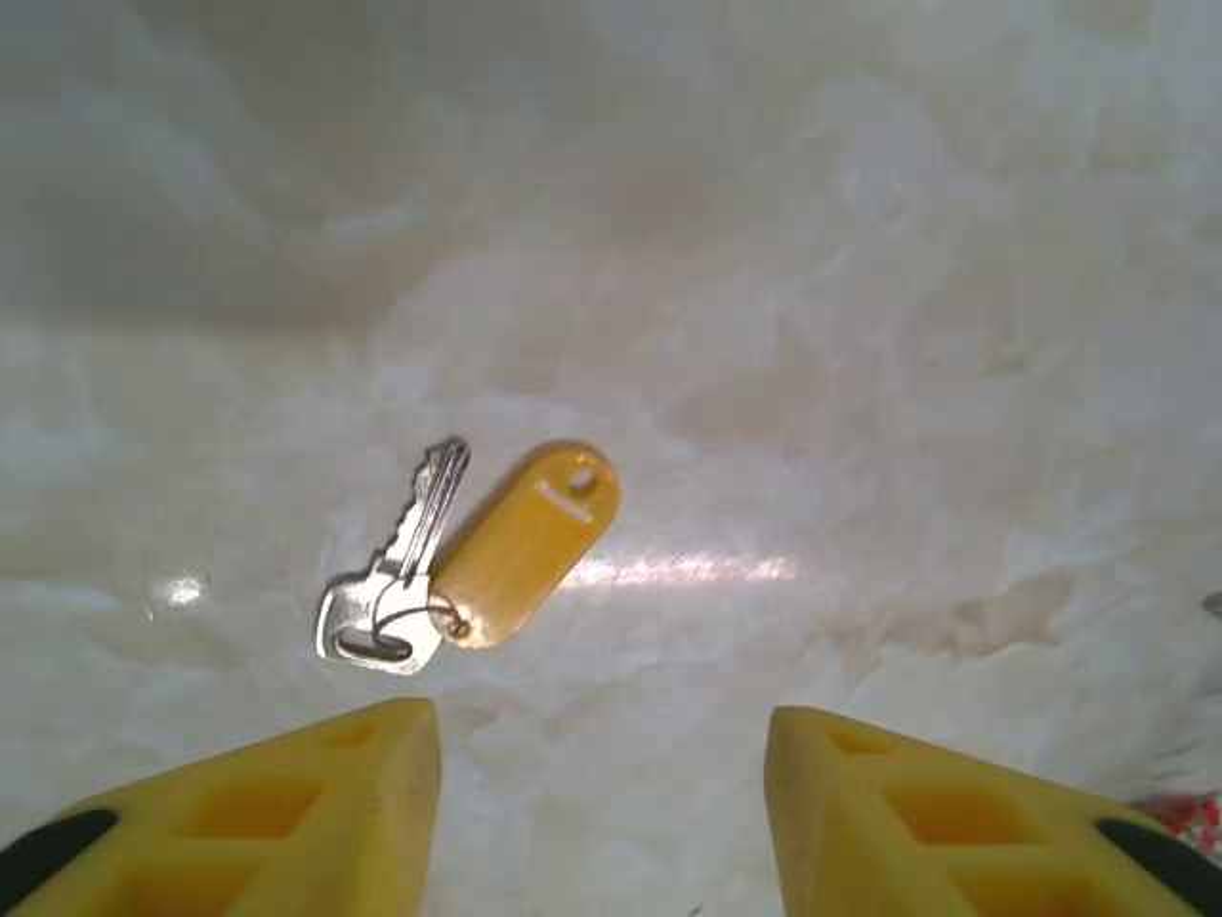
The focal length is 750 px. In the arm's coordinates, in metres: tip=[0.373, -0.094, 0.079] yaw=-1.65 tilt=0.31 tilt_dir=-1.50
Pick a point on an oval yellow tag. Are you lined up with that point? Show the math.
Oval yellow tag: pixel (529, 545)
Going straight down, the gripper lands at: (509, 518)
Error right in the image ≈ 0.004 m
Error up in the image ≈ -0.007 m
Image right, in the arm's axes = (cos(yaw), sin(yaw)) = (cos(-1.65), sin(-1.65)) = (-0.079, -0.997)
Image up, in the arm's axes = (-sin(yaw), cos(yaw)) = (0.997, -0.079)
Move = error right · image right + error up · image up = 0.004 · (-0.079, -0.997) + (-0.007) · (0.997, -0.079) = (-0.007, -0.003) m
New position = tip + move = (0.373, -0.094) + (-0.007, -0.003) = (0.366, -0.097) m
Distance to move = √((-0.007)² + (-0.003)²) = 0.008 m
Lined up (within 0.02 m)? 0.008 < 0.02, so yes
